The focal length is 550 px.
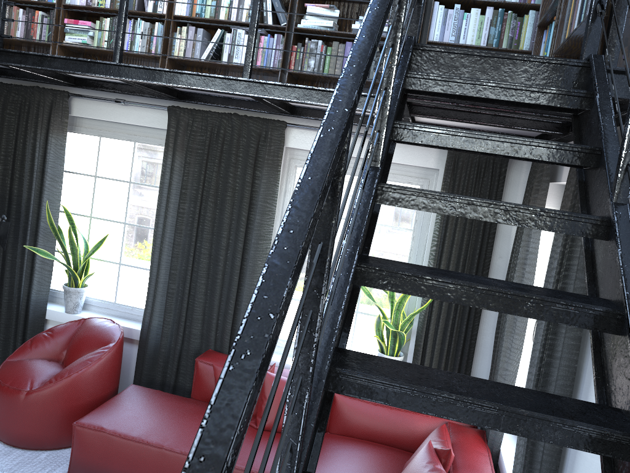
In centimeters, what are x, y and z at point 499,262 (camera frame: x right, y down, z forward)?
(128, 33, 378)

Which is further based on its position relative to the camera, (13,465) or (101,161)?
(101,161)

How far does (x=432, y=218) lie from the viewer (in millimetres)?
3863

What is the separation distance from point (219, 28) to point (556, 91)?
302 cm

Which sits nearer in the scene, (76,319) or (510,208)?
(510,208)

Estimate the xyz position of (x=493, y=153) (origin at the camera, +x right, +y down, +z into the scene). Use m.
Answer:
(0.48, -0.16, 1.47)

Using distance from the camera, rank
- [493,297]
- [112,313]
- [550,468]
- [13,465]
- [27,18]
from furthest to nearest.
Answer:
1. [112,313]
2. [27,18]
3. [13,465]
4. [550,468]
5. [493,297]

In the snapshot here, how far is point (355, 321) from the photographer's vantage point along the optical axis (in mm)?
4140

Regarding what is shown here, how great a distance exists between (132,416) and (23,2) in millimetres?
3184

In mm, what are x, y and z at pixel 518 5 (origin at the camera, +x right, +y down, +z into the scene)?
(1283, -1316, 3440)

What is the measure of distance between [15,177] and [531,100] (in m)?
4.14

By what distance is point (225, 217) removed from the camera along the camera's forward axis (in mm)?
4040

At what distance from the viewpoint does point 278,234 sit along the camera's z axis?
614 mm

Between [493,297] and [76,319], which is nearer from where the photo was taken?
[493,297]

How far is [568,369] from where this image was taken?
7.07 ft

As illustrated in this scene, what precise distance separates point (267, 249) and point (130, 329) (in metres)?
1.33

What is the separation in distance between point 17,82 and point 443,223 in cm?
361

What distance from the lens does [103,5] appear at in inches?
158

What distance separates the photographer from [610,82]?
1702mm

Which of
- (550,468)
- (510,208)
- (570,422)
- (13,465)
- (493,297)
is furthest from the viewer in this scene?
(13,465)

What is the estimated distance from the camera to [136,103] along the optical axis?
420 centimetres

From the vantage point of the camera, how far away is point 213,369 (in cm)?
385

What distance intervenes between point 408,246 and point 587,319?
295 cm
